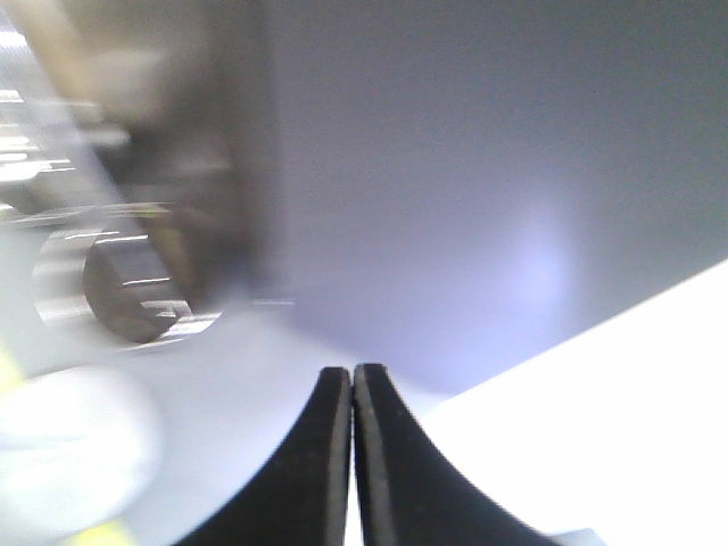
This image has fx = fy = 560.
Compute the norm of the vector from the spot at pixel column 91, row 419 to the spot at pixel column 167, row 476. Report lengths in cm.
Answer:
24.8 cm
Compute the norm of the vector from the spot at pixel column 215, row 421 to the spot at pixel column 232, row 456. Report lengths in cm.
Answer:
7.6 cm
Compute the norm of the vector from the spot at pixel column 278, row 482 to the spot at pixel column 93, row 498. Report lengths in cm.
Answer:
124.2 cm
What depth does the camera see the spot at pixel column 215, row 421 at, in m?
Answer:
1.125 m
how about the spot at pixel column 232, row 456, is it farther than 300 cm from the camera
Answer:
No
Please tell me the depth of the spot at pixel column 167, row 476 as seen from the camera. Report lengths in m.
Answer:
1.055 m
